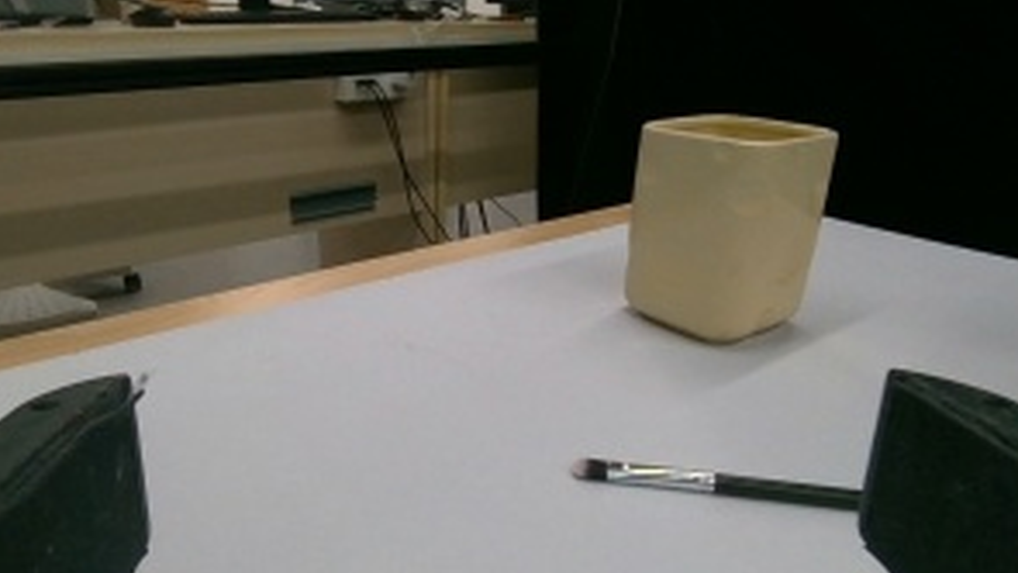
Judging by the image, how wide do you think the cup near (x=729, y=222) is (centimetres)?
10.0
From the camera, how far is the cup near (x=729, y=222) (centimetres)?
38.2
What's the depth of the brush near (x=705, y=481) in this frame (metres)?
0.296
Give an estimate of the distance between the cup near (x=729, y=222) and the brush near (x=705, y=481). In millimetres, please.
153
